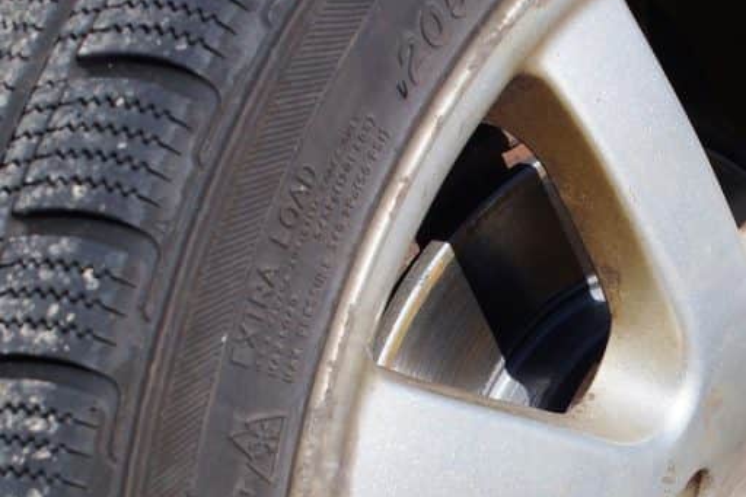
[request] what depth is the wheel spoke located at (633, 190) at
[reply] 36.4 inches
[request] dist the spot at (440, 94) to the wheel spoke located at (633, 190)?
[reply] 3.8 inches
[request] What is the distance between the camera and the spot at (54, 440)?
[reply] 30.9 inches
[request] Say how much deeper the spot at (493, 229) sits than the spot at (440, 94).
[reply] 6.3 inches
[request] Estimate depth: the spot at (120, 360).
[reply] 31.0 inches
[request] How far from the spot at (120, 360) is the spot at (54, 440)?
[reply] 1.1 inches
